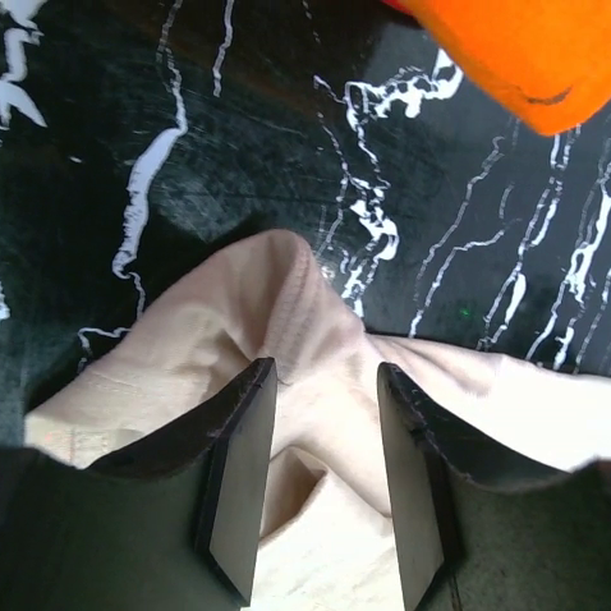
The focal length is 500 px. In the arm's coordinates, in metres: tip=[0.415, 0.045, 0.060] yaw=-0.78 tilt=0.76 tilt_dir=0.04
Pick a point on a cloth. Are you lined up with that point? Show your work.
Cloth: pixel (258, 301)
Going straight down, the gripper lands at: (302, 358)
Error right in the image ≈ -0.007 m
Error up in the image ≈ 0.016 m
Image right, in the arm's axes = (cos(yaw), sin(yaw)) = (cos(-0.78), sin(-0.78)) = (0.711, -0.703)
Image up, in the arm's axes = (-sin(yaw), cos(yaw)) = (0.703, 0.711)
Move = error right * image right + error up * image up = -0.007 * (0.711, -0.703) + 0.016 * (0.703, 0.711) = (0.006, 0.016) m
Goal = tip + move = (0.415, 0.045) + (0.006, 0.016) = (0.421, 0.061) m
Length of the move = sqrt(0.006^2 + 0.016^2) = 0.017 m
Lined up (within 0.02 m)? 0.017 < 0.02, so yes
